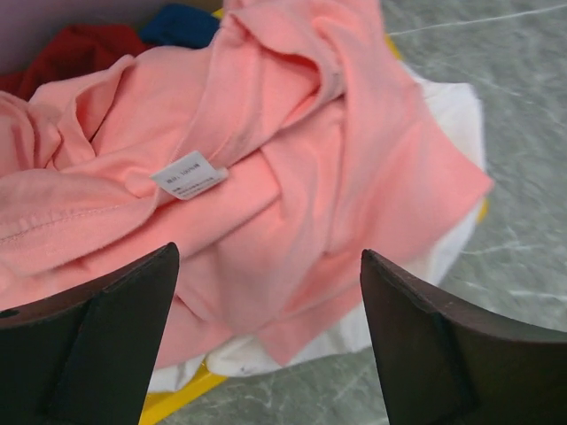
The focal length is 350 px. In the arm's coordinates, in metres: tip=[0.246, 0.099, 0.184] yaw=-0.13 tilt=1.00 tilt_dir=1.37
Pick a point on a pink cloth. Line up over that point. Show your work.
Pink cloth: pixel (298, 101)
Where the gripper would land: (263, 255)
Gap right in the image ~ 0.016 m
Gap up in the image ~ 0.080 m
Image right, in the arm's axes = (cos(yaw), sin(yaw)) = (cos(-0.13), sin(-0.13)) = (0.992, -0.130)
Image up, in the arm's axes = (-sin(yaw), cos(yaw)) = (0.130, 0.992)
Move = gap right * image right + gap up * image up = 0.016 * (0.992, -0.130) + 0.080 * (0.130, 0.992) = (0.026, 0.077) m
Target = tip + move = (0.246, 0.099) + (0.026, 0.077) = (0.272, 0.176) m
Distance to move = sqrt(0.026**2 + 0.077**2) = 0.081 m
Already lined up (within 0.02 m)? 0.081 >= 0.02, so no
